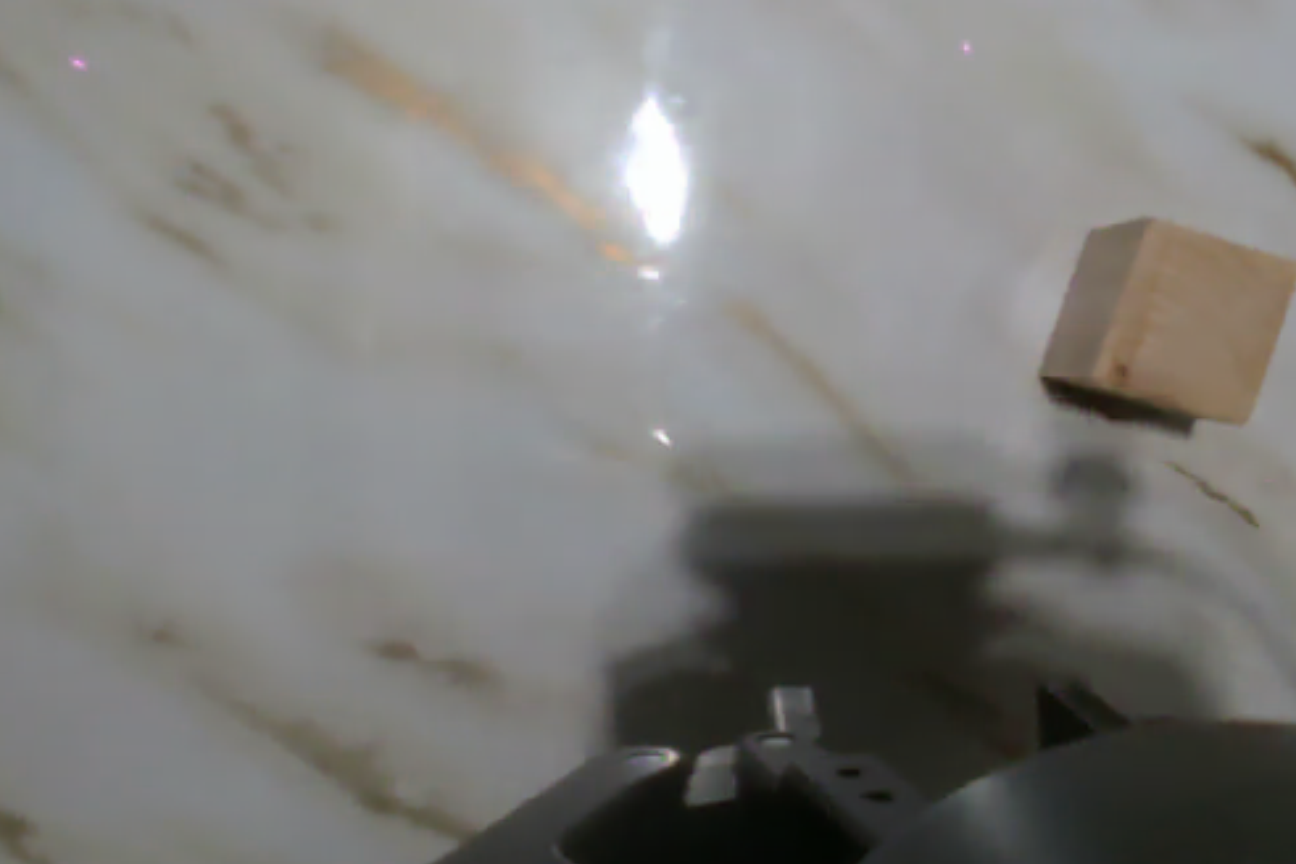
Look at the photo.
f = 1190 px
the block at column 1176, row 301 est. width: 2.4 inches
